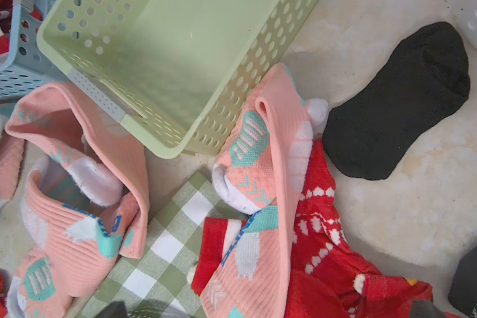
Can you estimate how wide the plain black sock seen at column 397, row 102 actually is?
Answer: around 65 mm
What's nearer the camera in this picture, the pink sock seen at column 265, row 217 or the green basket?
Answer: the pink sock
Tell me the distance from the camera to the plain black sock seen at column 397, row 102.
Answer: around 261 mm
